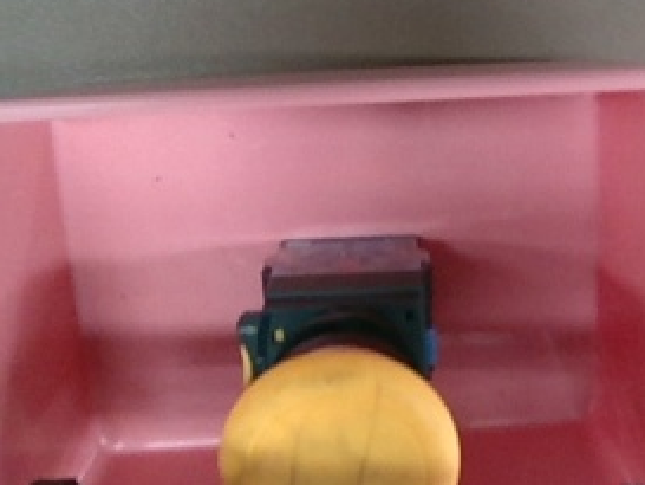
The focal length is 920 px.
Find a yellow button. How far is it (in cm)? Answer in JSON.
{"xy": [336, 445], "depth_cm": 14.3}
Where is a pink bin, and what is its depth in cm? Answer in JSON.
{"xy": [64, 249], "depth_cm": 21.2}
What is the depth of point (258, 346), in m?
0.18
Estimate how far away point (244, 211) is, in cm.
21.4
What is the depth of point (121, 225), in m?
0.21
